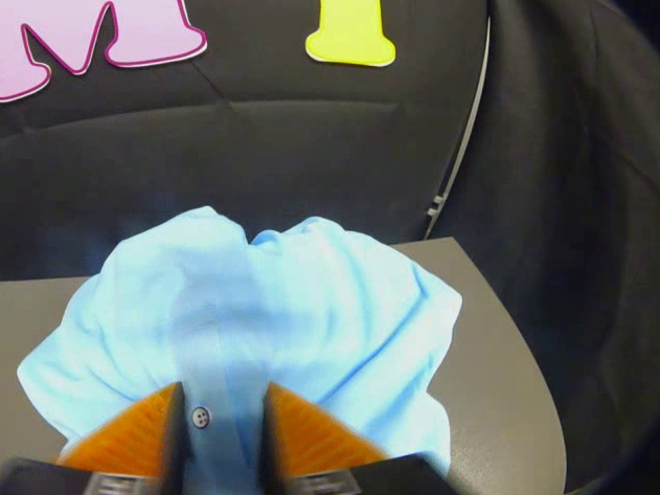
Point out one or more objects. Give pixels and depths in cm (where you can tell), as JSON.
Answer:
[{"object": "button strip", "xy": [217, 475]}, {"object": "thin pale strip", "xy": [468, 131], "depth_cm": 63.8}]

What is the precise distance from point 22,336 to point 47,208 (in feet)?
1.445

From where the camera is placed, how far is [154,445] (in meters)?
0.080

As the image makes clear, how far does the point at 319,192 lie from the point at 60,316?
0.504 meters

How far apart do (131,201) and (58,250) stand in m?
0.204

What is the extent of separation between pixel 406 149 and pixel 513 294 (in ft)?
1.401

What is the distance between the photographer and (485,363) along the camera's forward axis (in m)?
0.176

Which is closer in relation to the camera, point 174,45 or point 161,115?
point 174,45

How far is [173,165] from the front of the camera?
1.595ft

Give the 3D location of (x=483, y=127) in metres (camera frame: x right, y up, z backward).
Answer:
(0.339, 0.273, -0.623)

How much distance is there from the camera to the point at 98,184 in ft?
1.492

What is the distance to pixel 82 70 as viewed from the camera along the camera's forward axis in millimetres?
327

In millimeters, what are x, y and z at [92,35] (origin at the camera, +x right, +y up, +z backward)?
(-292, 349, -298)

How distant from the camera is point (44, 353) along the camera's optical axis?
118 mm

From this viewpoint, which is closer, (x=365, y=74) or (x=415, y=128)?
(x=365, y=74)

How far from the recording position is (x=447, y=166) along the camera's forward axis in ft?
2.253

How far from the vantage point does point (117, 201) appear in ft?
1.605
